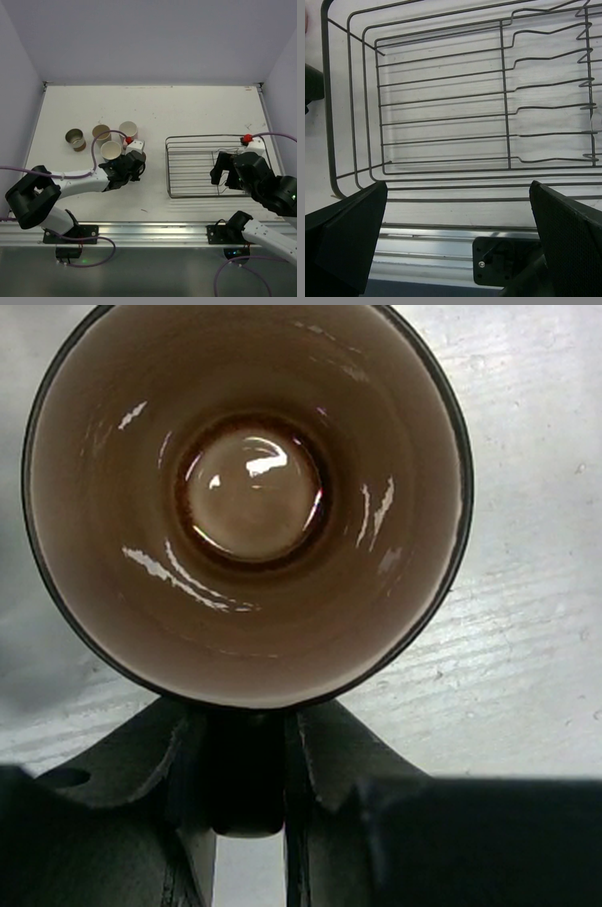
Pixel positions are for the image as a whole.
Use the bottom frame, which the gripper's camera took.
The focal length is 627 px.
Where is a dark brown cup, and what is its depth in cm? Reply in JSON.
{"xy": [245, 480], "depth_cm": 14.8}
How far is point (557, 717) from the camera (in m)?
0.180
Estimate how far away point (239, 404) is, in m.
0.134
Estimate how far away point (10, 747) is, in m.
0.175
